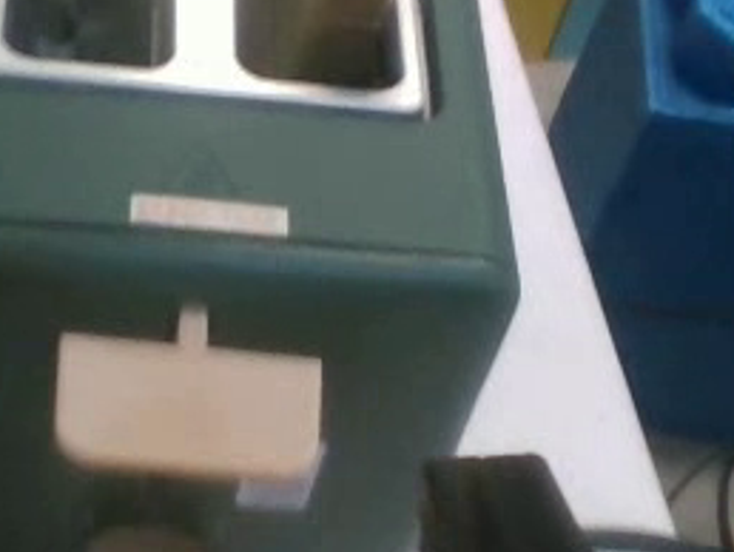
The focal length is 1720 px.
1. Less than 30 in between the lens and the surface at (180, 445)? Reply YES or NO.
YES.
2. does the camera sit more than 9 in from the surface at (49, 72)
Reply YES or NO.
YES.
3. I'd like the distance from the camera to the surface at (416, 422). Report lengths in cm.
36.2 cm.
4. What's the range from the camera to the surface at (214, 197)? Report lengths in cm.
32.5 cm.
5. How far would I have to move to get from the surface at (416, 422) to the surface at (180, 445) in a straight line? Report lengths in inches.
2.7 in.
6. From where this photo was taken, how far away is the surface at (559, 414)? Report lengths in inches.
20.1 in.
